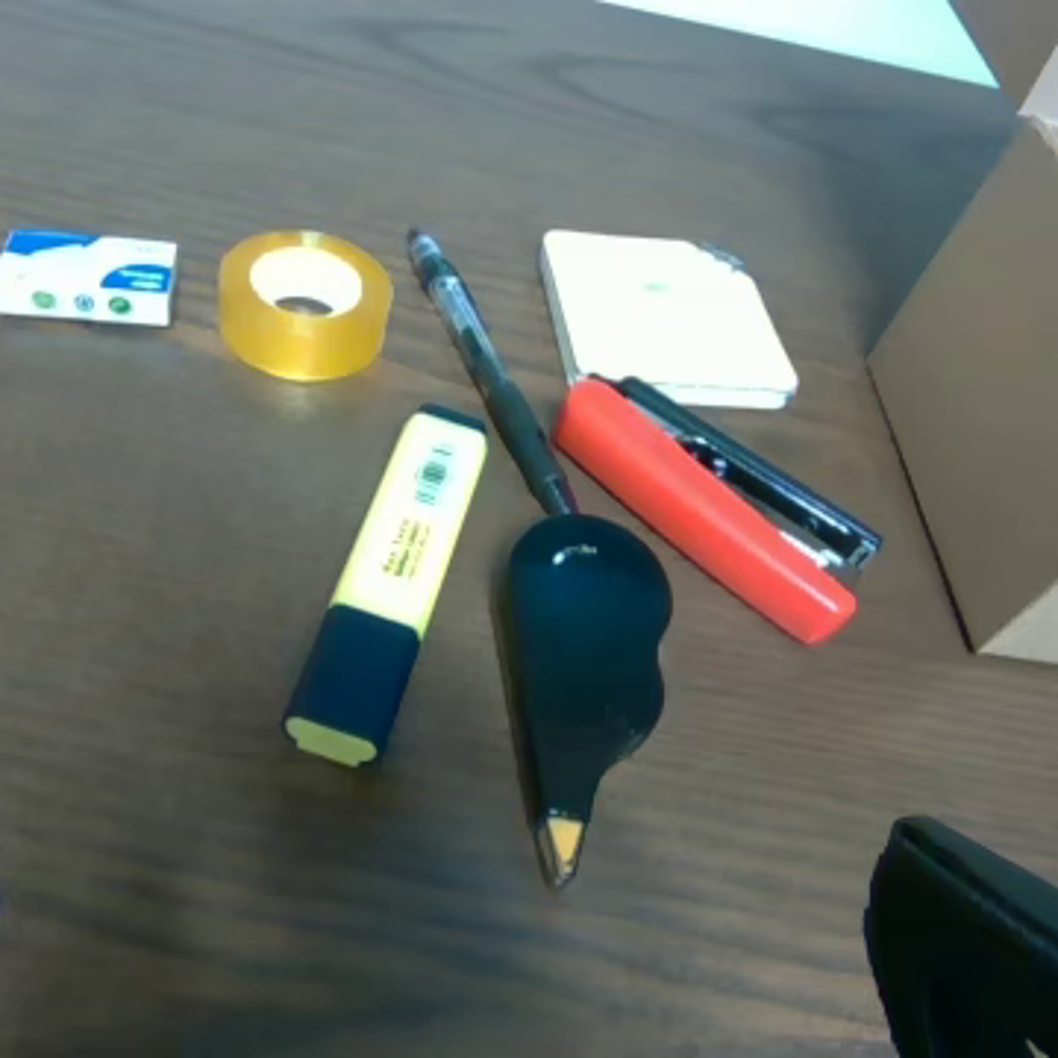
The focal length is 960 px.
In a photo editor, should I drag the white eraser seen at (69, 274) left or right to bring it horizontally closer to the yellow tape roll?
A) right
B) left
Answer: A)
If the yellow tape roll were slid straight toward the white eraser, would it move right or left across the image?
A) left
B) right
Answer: A)
